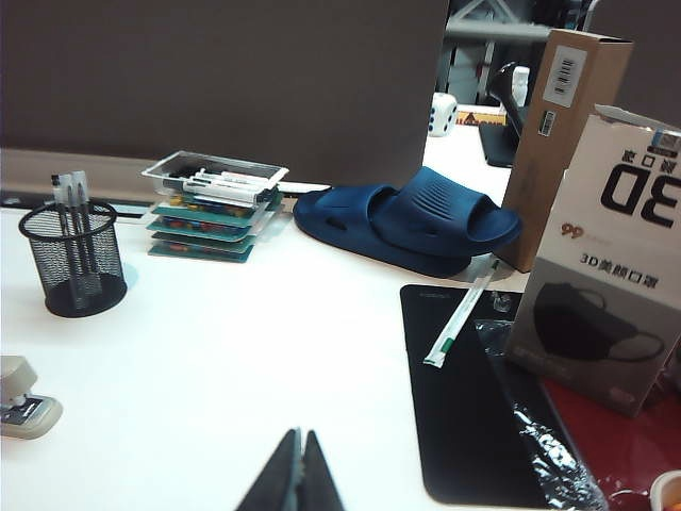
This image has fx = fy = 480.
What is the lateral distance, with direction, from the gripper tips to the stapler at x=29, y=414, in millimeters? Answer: 254 to the left
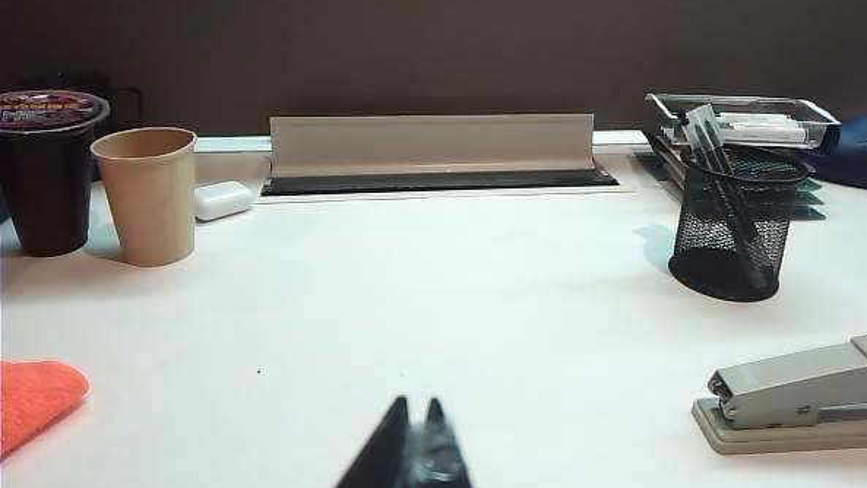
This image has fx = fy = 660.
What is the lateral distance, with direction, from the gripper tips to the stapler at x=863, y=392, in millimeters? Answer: 211 to the right
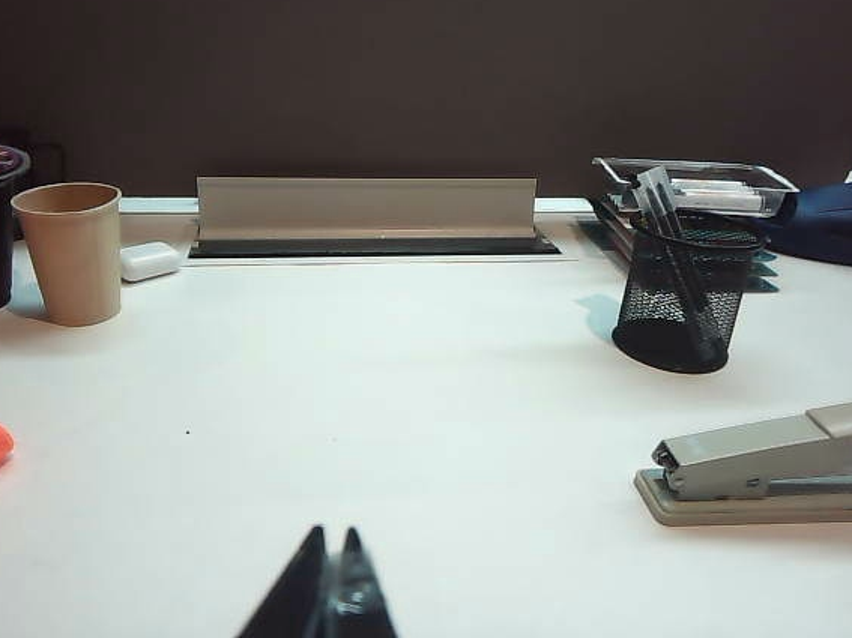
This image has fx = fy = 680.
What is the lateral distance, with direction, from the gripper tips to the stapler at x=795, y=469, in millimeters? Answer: 209 to the right
